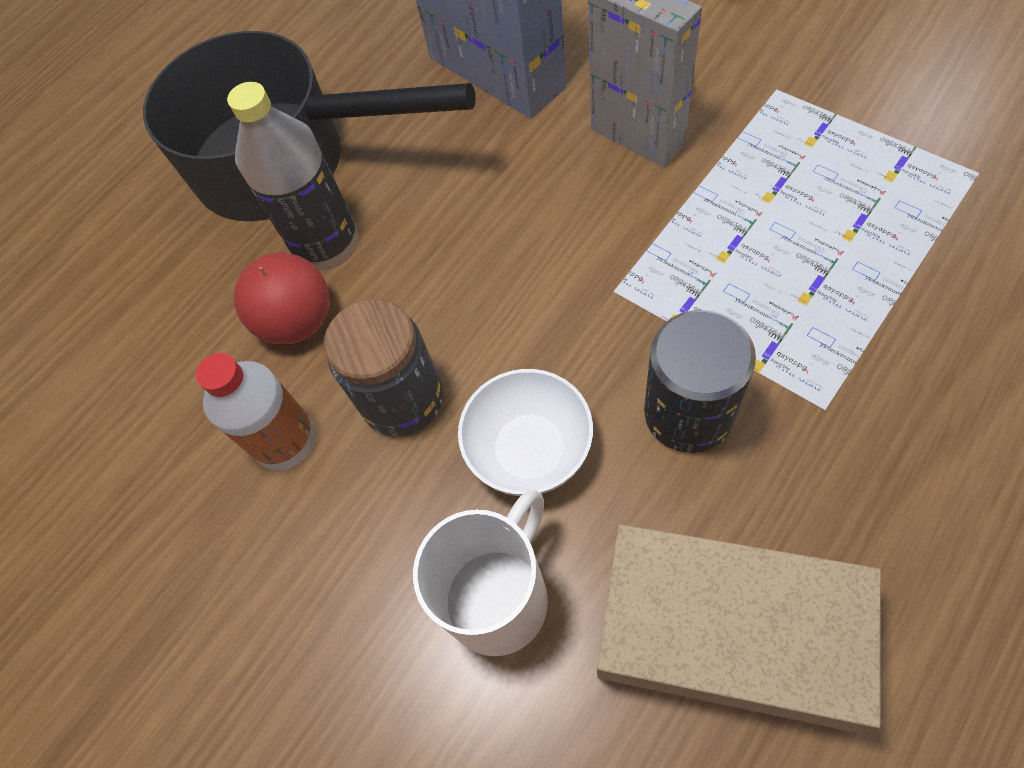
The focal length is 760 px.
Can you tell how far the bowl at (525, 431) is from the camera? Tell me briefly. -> 64.7 centimeters, roughly.
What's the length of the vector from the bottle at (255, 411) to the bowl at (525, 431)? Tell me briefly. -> About 21.8 centimeters.
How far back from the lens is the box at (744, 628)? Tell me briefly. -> Somewhere near 50.4 centimeters.
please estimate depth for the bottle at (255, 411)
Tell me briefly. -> Roughly 57.7 centimeters.
